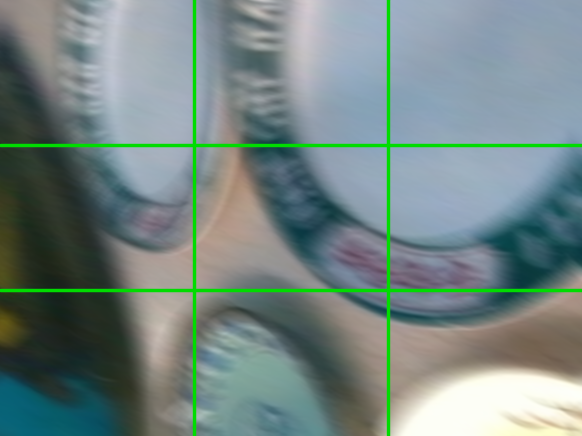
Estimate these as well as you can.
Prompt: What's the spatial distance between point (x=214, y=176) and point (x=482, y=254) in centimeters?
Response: 13.6 centimetres

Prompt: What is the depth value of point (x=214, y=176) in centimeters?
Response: 31.5 centimetres

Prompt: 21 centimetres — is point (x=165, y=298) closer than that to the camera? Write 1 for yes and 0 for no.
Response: 0

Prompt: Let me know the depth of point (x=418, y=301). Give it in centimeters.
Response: 23.1 centimetres

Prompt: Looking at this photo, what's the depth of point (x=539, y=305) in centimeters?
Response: 21.6 centimetres

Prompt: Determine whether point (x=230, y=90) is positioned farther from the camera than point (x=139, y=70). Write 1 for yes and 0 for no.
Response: 0

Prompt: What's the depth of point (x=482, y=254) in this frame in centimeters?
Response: 21.8 centimetres

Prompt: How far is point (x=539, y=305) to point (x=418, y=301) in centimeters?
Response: 3.6 centimetres

